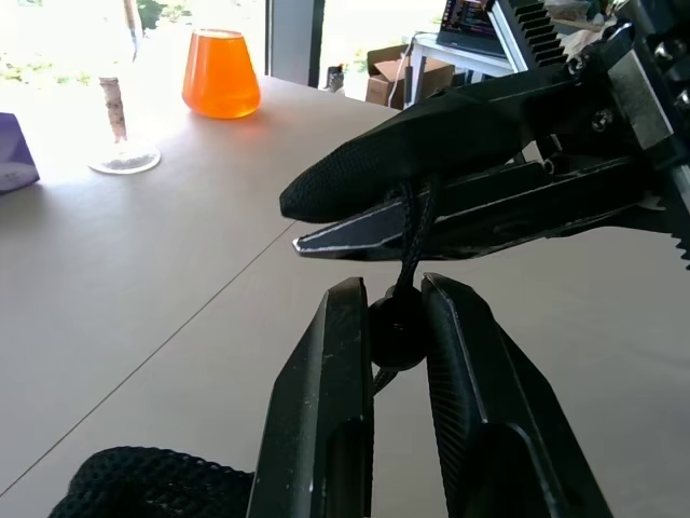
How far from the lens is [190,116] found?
540 mm

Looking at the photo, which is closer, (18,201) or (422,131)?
(422,131)

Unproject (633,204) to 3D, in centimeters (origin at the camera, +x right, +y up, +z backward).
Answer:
(6.7, 1.3, -9.7)

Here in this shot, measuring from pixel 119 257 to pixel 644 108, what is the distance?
320 mm

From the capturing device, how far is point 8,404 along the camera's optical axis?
0.693 feet

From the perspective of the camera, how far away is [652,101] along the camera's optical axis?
8.8cm

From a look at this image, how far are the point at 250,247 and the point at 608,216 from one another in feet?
0.895

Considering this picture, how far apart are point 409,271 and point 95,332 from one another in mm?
235

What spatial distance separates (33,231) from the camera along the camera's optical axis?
323 millimetres

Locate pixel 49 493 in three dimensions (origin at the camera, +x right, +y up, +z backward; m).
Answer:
(-0.129, -0.100, -0.181)

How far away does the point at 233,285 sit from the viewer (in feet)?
0.984

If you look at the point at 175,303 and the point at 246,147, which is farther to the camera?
the point at 246,147

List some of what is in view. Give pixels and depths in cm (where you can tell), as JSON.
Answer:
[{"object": "thin black cord", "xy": [410, 231]}, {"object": "round black stopper", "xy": [398, 329], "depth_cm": 8.9}]

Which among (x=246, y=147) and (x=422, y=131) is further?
(x=246, y=147)

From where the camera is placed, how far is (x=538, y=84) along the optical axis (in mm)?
99

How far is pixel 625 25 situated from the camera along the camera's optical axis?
8.8cm

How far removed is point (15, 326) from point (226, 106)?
37.5 cm

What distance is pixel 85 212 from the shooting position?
1.154 feet
